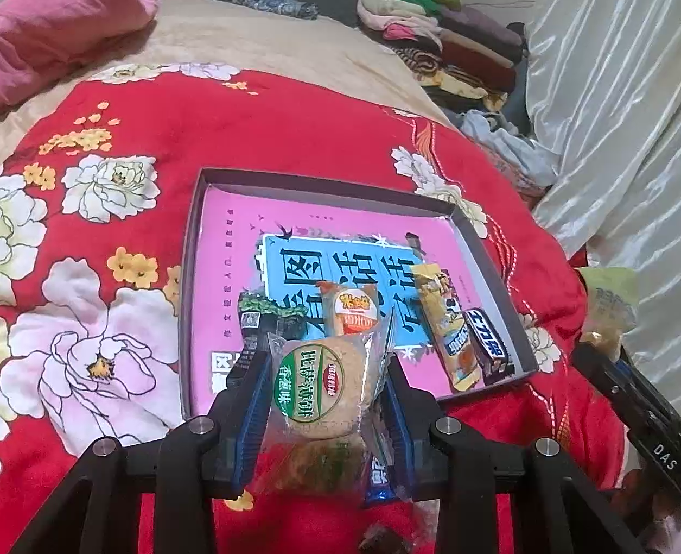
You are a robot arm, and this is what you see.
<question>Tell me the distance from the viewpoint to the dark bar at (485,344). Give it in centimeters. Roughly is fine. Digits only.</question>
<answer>28</answer>
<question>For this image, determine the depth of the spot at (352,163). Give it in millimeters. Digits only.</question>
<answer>435</answer>
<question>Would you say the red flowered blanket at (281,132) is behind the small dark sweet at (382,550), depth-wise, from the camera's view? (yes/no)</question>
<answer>Yes</answer>
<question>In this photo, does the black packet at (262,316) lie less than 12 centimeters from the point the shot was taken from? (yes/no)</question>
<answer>No</answer>
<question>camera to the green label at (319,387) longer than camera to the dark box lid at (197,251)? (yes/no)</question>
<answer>No</answer>
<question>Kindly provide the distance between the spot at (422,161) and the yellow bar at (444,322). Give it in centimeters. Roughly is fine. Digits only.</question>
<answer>35</answer>
